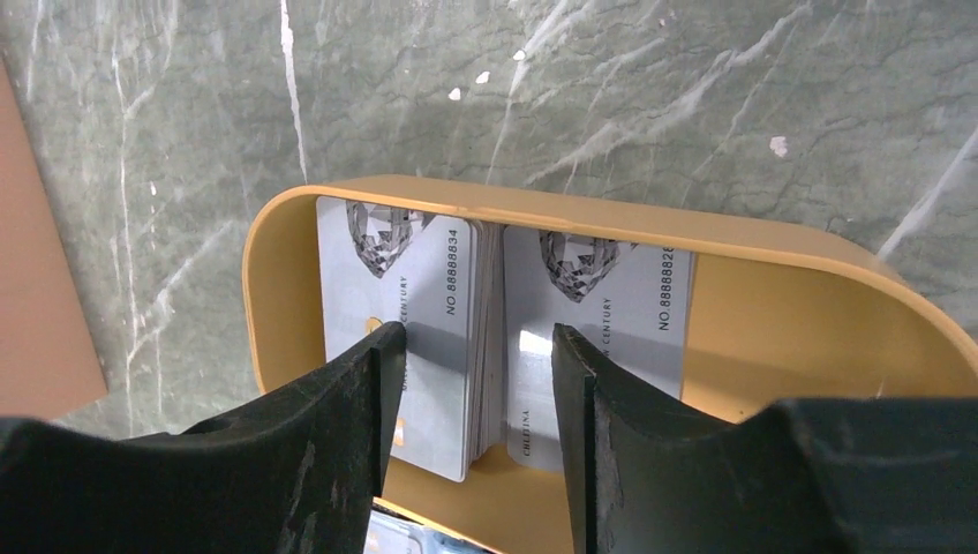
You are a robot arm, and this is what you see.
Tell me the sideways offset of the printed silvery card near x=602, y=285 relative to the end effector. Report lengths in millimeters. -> right 36 mm
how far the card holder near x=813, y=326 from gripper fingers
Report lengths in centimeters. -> 9.0 cm
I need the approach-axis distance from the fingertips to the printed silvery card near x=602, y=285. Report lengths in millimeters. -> 10 mm
